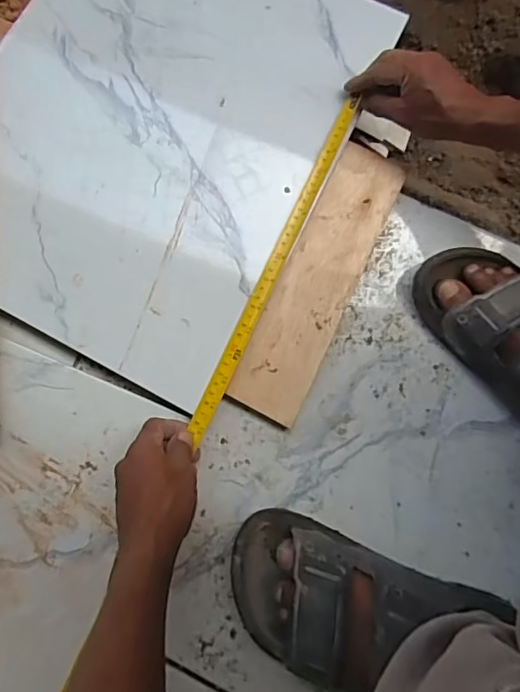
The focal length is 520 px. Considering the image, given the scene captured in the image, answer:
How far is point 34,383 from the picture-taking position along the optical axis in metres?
0.505

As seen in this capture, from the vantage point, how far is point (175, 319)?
0.509 metres

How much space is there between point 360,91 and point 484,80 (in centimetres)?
31.9

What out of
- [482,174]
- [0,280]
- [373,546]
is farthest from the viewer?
[482,174]

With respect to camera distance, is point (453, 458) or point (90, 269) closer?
point (90, 269)

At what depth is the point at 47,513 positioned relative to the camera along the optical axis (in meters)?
0.504

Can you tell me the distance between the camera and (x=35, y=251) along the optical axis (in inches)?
19.30

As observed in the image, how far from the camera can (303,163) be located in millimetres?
531

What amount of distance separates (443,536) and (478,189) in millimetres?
427

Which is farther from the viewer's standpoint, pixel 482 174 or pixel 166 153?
pixel 482 174

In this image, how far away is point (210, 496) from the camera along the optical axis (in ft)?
1.742

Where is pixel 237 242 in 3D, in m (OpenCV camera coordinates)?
(-0.025, -0.108, 0.520)

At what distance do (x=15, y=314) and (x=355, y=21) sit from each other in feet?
1.621

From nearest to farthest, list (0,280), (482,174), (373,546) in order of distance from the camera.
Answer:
(0,280) < (373,546) < (482,174)

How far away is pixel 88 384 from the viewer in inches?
20.18

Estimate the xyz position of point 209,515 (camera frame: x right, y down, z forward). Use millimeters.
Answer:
(-52, 150, 530)

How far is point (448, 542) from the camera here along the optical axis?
55.6 cm

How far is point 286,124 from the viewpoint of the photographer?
53.8 cm

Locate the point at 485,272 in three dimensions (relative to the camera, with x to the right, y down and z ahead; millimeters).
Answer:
(220, -81, 548)

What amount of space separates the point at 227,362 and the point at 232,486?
0.119 metres

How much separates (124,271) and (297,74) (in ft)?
0.957

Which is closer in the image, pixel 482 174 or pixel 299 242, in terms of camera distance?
pixel 299 242

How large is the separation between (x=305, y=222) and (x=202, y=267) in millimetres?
117
